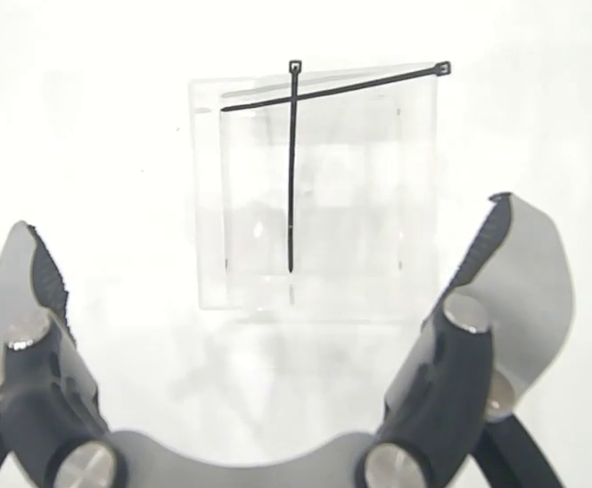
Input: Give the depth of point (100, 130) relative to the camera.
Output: Point (100, 130) has a depth from the camera of 195 mm.
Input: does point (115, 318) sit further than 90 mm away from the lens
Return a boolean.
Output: true
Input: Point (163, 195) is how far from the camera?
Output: From the viewpoint of this photo, point (163, 195) is 200 mm away.
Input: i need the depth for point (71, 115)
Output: Seen from the camera, point (71, 115) lies at a depth of 194 mm.
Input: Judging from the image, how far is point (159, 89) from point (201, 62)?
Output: In the real scene, point (159, 89) and point (201, 62) are separated by 26 mm, point to point.
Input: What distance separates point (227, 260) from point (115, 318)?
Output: The distance separating point (227, 260) and point (115, 318) is roughly 71 mm.
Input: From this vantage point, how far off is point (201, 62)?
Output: The distance from the camera to point (201, 62) is 187 mm.
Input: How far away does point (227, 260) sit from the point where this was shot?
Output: Seen from the camera, point (227, 260) lies at a depth of 204 mm.
